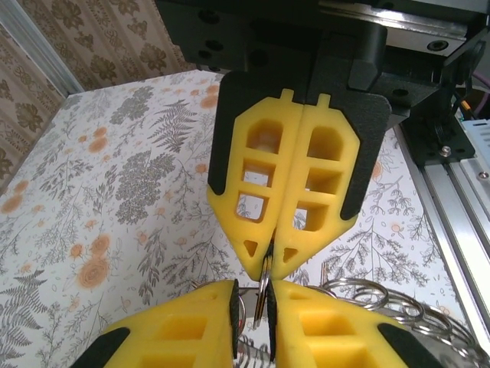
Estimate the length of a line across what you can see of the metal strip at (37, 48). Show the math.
Actual span ≈ 5.4 cm
Opposite edges: (29, 56), (47, 41)
Span in the image = √((47 − 29)² + (56 − 41)²) = 23 px
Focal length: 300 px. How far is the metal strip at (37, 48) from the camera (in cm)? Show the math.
Depth = focal length × actual span / span in the image = 300 × 5.4 / 23 = 70.4 cm
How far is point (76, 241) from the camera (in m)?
0.447
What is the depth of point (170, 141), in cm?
54.4
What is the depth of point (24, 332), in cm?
37.5
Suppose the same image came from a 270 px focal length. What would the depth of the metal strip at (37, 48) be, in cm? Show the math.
Depth = focal length × actual span / span in the image = 270 × 5.4 / 23 = 63.4 cm
